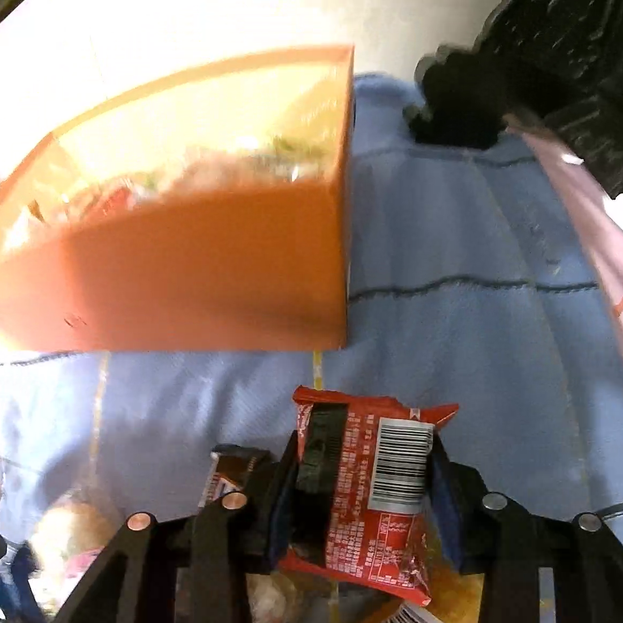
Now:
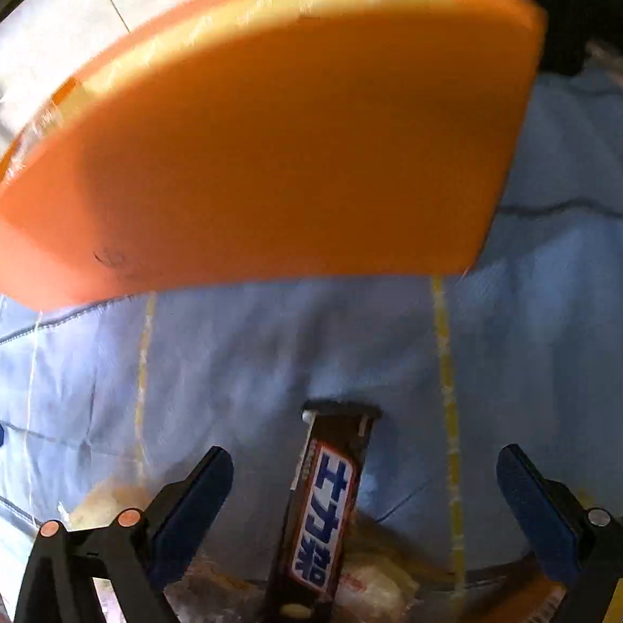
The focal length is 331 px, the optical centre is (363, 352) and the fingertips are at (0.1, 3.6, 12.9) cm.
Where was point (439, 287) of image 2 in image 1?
[318, 361]
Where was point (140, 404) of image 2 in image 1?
[95, 440]
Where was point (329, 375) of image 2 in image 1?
[234, 426]
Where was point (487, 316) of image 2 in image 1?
[354, 382]
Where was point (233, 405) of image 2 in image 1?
[164, 445]
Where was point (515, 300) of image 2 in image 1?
[382, 368]
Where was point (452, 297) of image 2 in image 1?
[328, 368]
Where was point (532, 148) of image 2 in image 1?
[422, 229]
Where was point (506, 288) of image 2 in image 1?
[375, 359]
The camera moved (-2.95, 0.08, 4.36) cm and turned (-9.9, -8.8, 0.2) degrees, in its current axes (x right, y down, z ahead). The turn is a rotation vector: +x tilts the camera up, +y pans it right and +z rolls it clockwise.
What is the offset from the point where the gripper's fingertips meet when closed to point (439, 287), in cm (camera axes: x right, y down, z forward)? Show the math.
In image 1: (318, 361)
Lens distortion: small
Without the rotation = (318, 361) rotated by (9.9, 8.8, -0.2) degrees = (369, 304)
Disparity in x = 369 − 439 = -70 px
Pixels from centre = 369 − 363 = 6 px
Depth = (focal length × move right − pixels from centre × move ahead) / disparity = (331 × (-2.95) − 6 × 4.36) / (-70) = (-976.45 − 26.16) / (-70) = -1002.61 / (-70) = 14.3 cm
Right of the camera = (x − centre x) × depth / focal length = (439 − 363) × 14.3 / 331 = 3.3 cm
Down from the camera = (y − centre y) × depth / focal length = (287 − 352) × 14.3 / 331 = -2.8 cm
From the fingertips = (right, down, depth) − fingertips = (3.3, -2.8, 14.3) − (0.1, 3.6, 12.9) = (3.2, -6.4, 1.4) cm
Would the fingertips close on that exact spot? no
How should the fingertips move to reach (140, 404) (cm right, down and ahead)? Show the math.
In image 1: (95, 440)
Lens distortion: too large to triangulate
Depth by eye ≈ 15.1 cm
Right of the camera ≈ -12.3 cm
Down from the camera ≈ 2.9 cm
From the fingertips = (right, down, depth) − fingertips = (-12.3, 2.9, 15.1) − (0.1, 3.6, 12.9) = (-12.4, -0.7, 2.2) cm
Would the fingertips close on that exact spot? no
